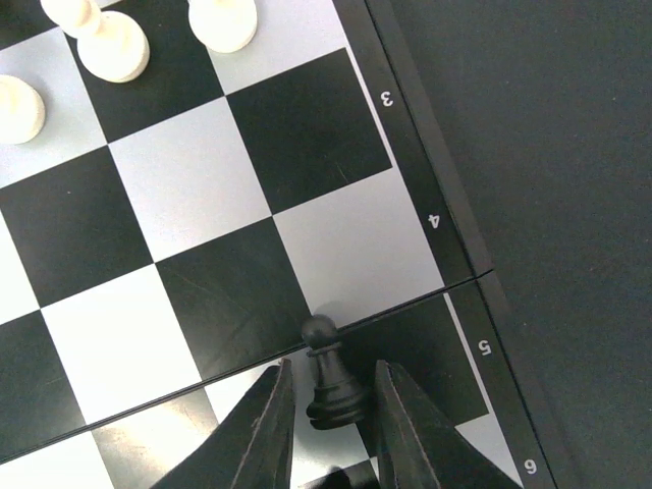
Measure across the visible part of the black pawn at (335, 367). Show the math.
Physical size ≈ 2.3 cm
Opposite edges: (333, 321), (339, 426)
Size in pixels = √((339 − 333)² + (426 − 321)²) = 105 px
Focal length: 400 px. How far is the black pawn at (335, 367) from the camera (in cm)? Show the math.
Distance = focal length × physical size / size in pixels = 400 × 2.3 / 105 = 8.8 cm
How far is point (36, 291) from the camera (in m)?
0.099
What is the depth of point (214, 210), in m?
0.097
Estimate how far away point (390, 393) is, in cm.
7.5
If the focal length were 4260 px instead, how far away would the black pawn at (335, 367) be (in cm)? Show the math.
Distance = focal length × physical size / size in pixels = 4260 × 2.3 / 105 = 93.3 cm
